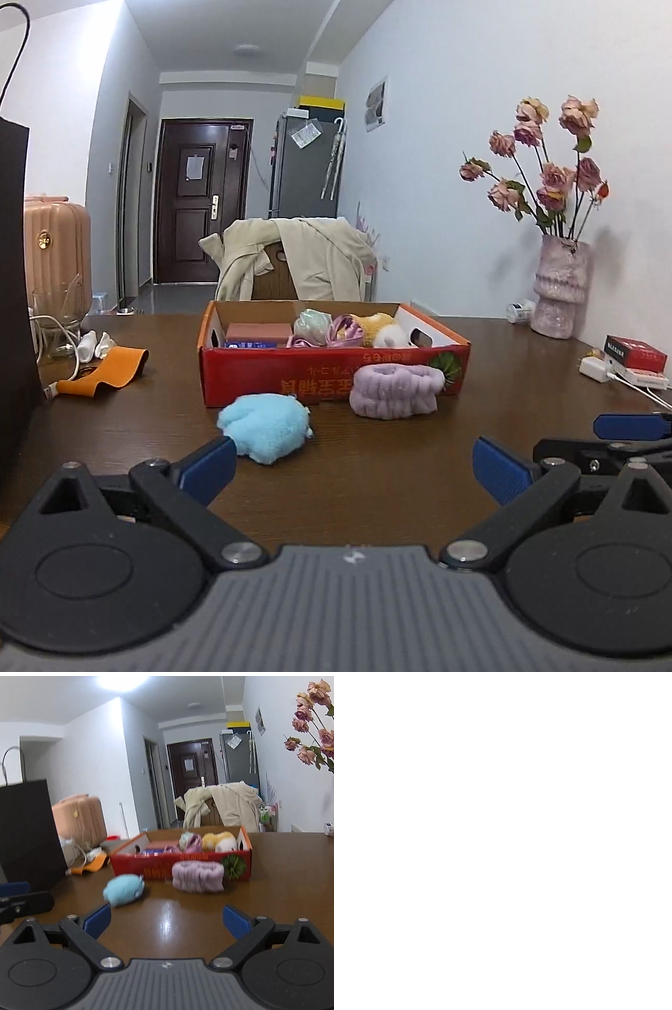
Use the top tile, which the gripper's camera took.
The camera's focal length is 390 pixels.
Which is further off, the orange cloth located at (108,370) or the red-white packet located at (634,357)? the red-white packet
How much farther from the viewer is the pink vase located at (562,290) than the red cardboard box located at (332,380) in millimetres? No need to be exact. 335 millimeters
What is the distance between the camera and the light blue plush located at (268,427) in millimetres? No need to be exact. 328 millimeters
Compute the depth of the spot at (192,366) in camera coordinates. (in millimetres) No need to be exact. 509 millimeters
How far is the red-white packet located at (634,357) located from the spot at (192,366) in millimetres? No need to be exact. 747 millimeters
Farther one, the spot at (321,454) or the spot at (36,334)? the spot at (36,334)
